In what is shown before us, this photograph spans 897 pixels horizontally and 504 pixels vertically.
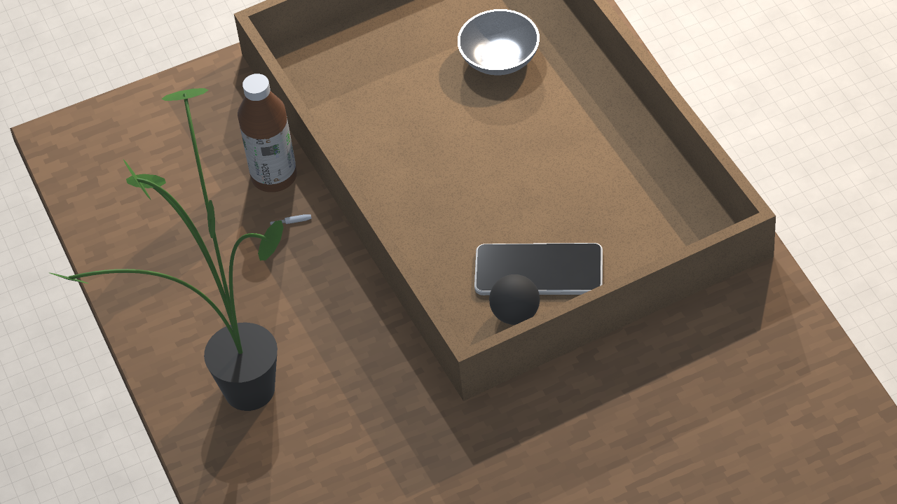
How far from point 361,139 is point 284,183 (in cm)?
11.4

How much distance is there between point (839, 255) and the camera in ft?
12.222

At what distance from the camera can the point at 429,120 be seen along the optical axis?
3.007 m

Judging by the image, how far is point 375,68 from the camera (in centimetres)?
306.4

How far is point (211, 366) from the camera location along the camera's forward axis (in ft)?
8.922

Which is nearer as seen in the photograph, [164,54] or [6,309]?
[6,309]

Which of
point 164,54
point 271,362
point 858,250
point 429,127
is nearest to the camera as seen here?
point 271,362

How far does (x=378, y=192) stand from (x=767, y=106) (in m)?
1.145

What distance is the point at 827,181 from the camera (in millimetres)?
3814

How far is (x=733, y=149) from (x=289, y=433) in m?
1.329

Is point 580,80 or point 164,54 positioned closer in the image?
point 580,80

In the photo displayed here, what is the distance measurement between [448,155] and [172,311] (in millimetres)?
382

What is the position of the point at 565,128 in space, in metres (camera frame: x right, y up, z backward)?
(0.140, 0.148, -2.983)

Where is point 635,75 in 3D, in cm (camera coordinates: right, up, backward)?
(22.4, 21.1, -298.6)

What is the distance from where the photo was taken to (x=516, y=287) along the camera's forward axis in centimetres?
277.3

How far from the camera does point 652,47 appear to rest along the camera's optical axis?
400.8 cm

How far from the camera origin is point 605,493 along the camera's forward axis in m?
2.669
